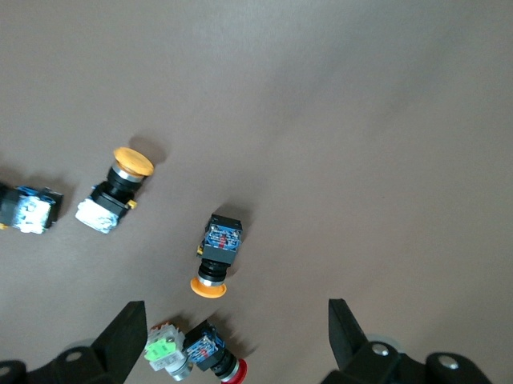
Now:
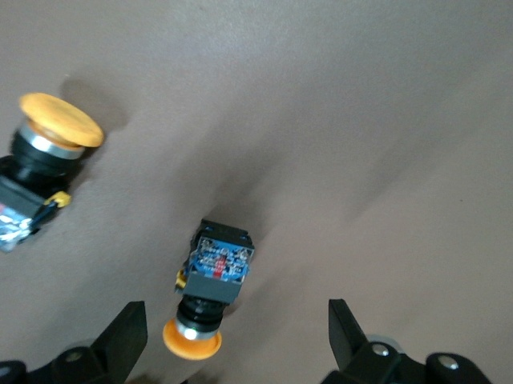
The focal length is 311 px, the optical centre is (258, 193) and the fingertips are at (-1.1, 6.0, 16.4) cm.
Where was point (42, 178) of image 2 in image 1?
[123, 193]
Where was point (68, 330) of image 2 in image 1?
[133, 285]
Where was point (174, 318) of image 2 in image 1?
[197, 274]
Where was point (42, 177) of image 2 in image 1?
[122, 192]
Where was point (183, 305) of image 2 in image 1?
[202, 265]
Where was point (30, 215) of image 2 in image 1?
[117, 213]
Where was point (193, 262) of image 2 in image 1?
[206, 238]
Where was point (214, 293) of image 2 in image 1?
[219, 257]
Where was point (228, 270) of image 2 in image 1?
[227, 243]
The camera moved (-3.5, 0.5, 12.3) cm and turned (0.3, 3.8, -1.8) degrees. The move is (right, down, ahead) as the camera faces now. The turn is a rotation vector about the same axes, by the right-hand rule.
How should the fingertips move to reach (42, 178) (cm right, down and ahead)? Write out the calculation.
In image 1: (123, 193)
Lens distortion: small
With the camera's turn undone = (123, 193) rotated by (-0.3, -3.8, 1.8) degrees = (98, 190)
Shift in x = 98 − 42 = 56 px
Pixels from centre = 98 − 258 = -160 px
Depth = (focal length × move right − pixels from centre × move ahead) / shift = (311 × (-3.5) − (-160) × 12.3) / 56 = (-1088.5 − (-1968)) / 56 = 879.5 / 56 = 15.7 cm
Right of the camera = (x − centre x) × depth / focal length = (42 − 258) × 15.7 / 311 = -10.9 cm
Down from the camera = (y − centre y) × depth / focal length = (178 − 193) × 15.7 / 311 = -0.8 cm
Offset = (right, down, depth) − fingertips = (-10.9, -0.8, 15.7) − (-1.1, 6.0, 16.4) = (-9.8, -6.8, -0.7) cm
Is that point where the fingertips would close? no
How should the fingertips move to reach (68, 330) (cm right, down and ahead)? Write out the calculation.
In image 1: (133, 285)
Lens distortion: small
With the camera's turn undone = (133, 285) rotated by (-0.3, -3.8, 1.8) degrees = (105, 285)
Shift in y = 285 − 330 = -45 px
Pixels from centre = 285 − 193 = 92 px
Depth = (focal length × move down − pixels from centre × move ahead) / shift = (311 × 0.5 − 92 × 12.3) / (-45) = (155.5 − 1131.6) / (-45) = -976.1 / (-45) = 21.7 cm
Right of the camera ≈ -13.5 cm
Down from the camera ≈ 9.6 cm
Offset = (right, down, depth) − fingertips = (-13.5, 9.6, 21.7) − (-1.1, 6.0, 16.4) = (-12.4, 3.6, 5.3) cm
Is that point where the fingertips would close? no
